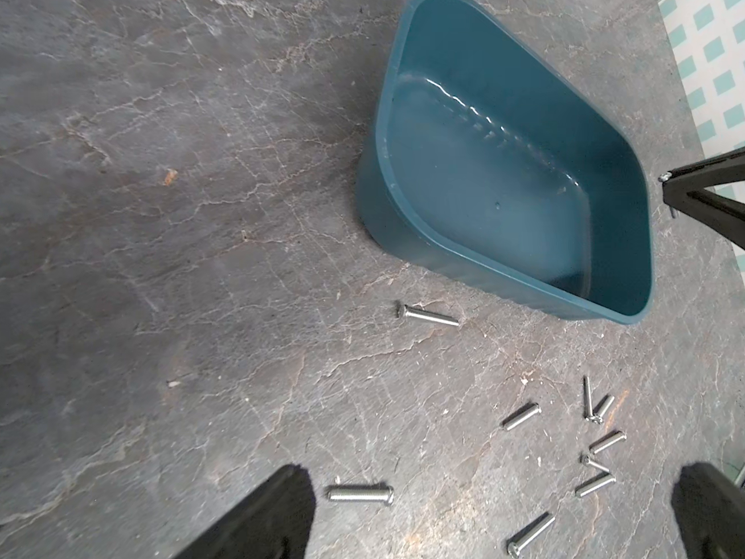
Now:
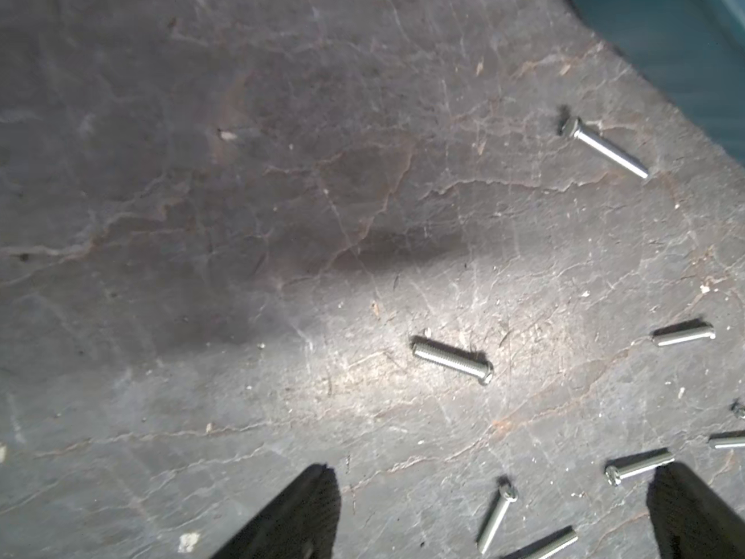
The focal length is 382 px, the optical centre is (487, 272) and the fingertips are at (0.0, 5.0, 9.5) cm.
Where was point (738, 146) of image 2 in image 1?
[501, 292]
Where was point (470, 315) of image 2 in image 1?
[367, 454]
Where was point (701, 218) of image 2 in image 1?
[503, 338]
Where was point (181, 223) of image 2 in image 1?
[137, 457]
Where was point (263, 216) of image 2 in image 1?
[201, 431]
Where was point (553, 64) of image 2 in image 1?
[383, 280]
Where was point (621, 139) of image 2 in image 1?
[437, 308]
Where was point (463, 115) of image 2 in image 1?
[334, 324]
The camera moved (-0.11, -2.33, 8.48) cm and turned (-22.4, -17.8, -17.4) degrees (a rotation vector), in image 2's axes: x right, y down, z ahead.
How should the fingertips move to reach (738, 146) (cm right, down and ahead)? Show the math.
In image 1: (501, 292)
Lens distortion: small
With the camera's turn undone = (501, 292) rotated by (22.4, 17.8, 17.4) degrees = (646, 159)
Parallax in x = 646 - 738 = -92 px
Pixels from centre = 646 - 487 = 159 px
Depth = (focal length * move right - pixels from centre * move ahead) / parallax = (382 * (-0.11) - 159 * 8.48) / (-92) = (-42.02 - 1348.32) / (-92) = -1390.34 / (-92) = 15.1 cm
Right of the camera ≈ 9.9 cm
Down from the camera ≈ -4.7 cm
From the fingertips = (right, down, depth) - fingertips = (9.9, -4.7, 15.1) - (0.0, 5.0, 9.5) = (9.9, -9.7, 5.6) cm
Would the fingertips close on that exact spot? no
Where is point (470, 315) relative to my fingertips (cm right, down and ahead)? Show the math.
In image 1: (367, 454)
Lens distortion: small, but non-square pixels can throw off triangulation
Depth ≈ 14.9 cm
Right of the camera = (x - centre x) * depth / focal length = (470 - 487) * 14.9 / 382 = -0.7 cm
Down from the camera = (y - centre y) * depth / focal length = (315 - 272) * 14.9 / 382 = 1.7 cm
From the fingertips = (right, down, depth) - fingertips = (-0.7, 1.7, 14.9) - (0.0, 5.0, 9.5) = (-0.7, -3.3, 5.4) cm
Would the fingertips close on that exact spot? no
